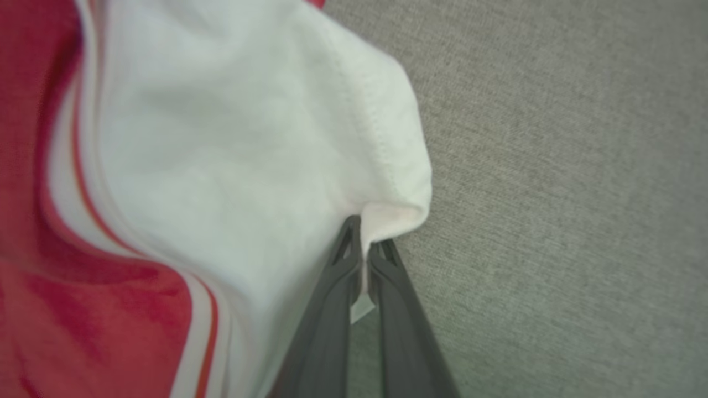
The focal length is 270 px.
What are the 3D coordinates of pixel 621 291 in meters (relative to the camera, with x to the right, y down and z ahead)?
(0.104, 0.037, 0.100)

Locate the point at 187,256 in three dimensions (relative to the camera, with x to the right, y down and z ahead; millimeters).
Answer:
(-58, 21, 94)

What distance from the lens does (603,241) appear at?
0.331 feet

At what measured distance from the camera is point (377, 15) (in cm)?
10.0

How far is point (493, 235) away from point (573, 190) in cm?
3.7

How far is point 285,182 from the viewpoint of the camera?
0.332ft

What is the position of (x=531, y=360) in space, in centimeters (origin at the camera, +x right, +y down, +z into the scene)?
(6.5, 6.0, 9.6)

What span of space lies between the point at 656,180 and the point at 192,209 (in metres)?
0.180

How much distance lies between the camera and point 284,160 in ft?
0.326

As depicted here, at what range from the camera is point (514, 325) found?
0.096m

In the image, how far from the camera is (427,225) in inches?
3.78

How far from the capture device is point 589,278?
0.326ft

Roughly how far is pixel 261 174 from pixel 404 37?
0.074m

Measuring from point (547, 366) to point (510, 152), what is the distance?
80mm

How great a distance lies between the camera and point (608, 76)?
0.350 ft

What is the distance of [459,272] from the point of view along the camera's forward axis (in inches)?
3.79

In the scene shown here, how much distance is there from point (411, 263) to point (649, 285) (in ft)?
0.321
